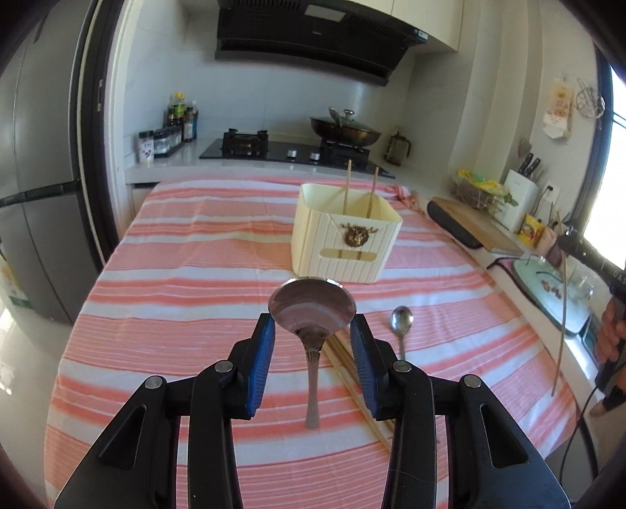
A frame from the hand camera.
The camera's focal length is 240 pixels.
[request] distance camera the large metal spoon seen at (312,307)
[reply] About 12.2cm
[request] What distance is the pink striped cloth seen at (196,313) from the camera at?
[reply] About 29.5cm
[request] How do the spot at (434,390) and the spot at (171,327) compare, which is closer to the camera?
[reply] The spot at (434,390)
